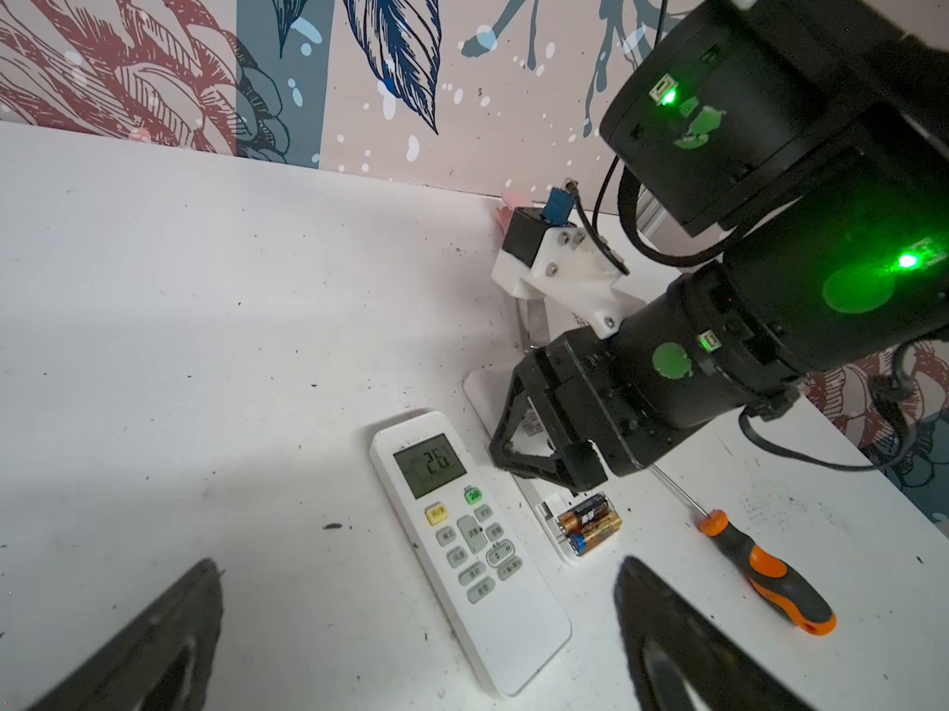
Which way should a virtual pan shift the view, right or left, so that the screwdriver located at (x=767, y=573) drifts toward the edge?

left

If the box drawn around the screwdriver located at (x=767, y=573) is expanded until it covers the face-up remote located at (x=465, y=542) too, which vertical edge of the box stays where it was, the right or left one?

right

